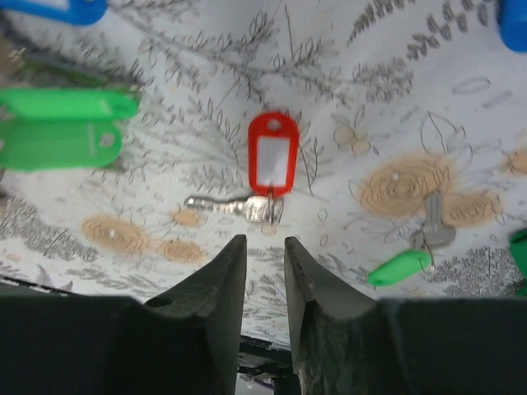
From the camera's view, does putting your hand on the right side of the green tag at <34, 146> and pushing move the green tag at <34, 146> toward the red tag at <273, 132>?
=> no
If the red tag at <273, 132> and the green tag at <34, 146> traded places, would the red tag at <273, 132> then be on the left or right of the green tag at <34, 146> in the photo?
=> left
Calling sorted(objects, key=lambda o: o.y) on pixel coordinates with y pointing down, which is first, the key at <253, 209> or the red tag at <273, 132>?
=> the red tag
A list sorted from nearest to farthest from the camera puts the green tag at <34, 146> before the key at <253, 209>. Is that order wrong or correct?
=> correct
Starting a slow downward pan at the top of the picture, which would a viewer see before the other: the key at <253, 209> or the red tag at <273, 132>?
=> the red tag
